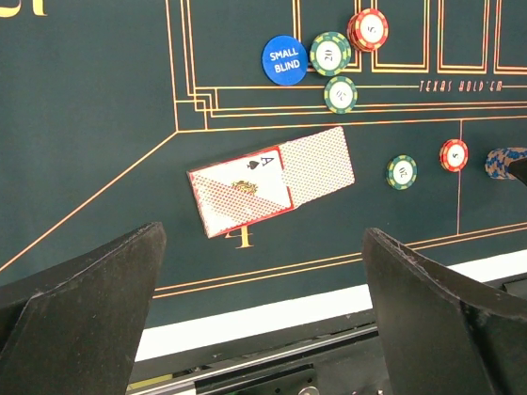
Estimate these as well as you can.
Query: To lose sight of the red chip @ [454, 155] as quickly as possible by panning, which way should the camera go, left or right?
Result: Left
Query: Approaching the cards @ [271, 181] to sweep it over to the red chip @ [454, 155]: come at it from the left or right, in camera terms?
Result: Left
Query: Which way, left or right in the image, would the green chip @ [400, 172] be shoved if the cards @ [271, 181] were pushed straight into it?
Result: Right
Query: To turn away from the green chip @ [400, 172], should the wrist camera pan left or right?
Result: Left
